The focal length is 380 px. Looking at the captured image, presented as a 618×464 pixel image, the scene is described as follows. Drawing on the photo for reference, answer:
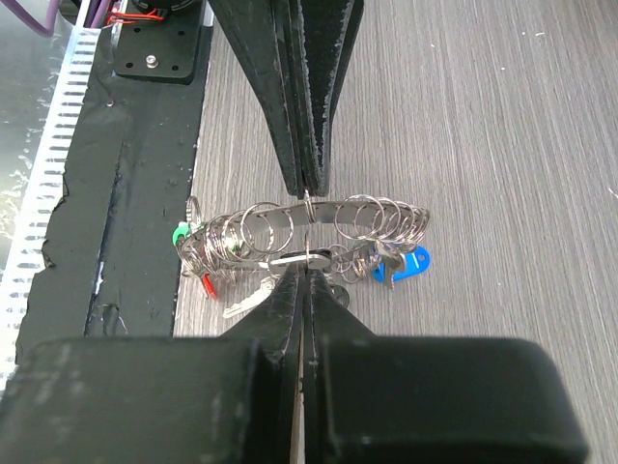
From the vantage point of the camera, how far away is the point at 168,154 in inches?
12.39

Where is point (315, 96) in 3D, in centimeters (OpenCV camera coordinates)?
(0.1, -4.0, 11.2)

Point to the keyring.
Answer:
(281, 214)

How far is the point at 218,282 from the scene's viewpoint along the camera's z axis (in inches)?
11.18

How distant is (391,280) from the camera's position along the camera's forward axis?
0.934 ft

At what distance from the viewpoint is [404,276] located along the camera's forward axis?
290mm

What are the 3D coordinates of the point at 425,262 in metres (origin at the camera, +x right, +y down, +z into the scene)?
(0.090, 0.024, 0.298)

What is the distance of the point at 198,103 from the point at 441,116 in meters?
0.22

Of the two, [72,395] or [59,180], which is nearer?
[72,395]

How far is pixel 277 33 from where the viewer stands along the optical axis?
0.10 m

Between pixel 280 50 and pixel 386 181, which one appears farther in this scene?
pixel 386 181

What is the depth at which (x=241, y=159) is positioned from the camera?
1.042 ft

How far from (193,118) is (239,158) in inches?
2.22

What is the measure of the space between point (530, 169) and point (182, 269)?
12.15 inches

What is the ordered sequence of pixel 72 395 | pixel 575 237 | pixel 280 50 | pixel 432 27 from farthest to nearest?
1. pixel 432 27
2. pixel 575 237
3. pixel 280 50
4. pixel 72 395

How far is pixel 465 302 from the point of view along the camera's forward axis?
0.960 feet

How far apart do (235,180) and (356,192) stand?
3.98 inches

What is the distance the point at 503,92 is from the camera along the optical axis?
36.0 centimetres
